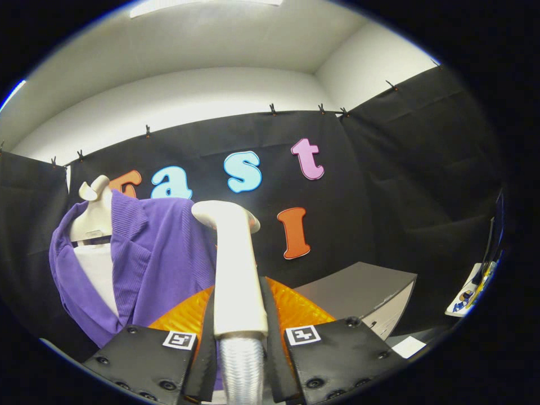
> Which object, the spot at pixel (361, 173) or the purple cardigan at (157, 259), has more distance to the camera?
My answer is the spot at pixel (361, 173).
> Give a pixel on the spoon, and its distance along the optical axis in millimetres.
I don't see a spoon.
